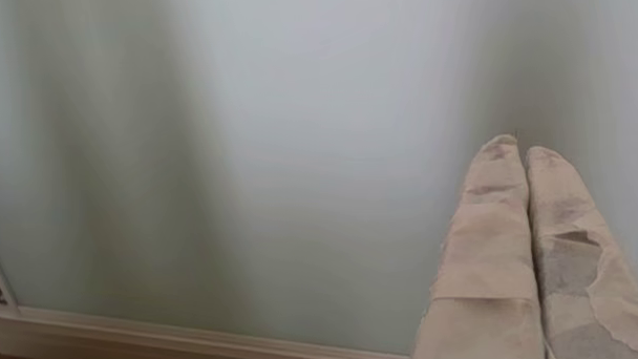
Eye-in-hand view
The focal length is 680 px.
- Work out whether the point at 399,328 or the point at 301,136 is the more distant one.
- the point at 399,328
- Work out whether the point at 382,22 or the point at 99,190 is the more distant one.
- the point at 99,190
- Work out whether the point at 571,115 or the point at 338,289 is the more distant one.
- the point at 338,289
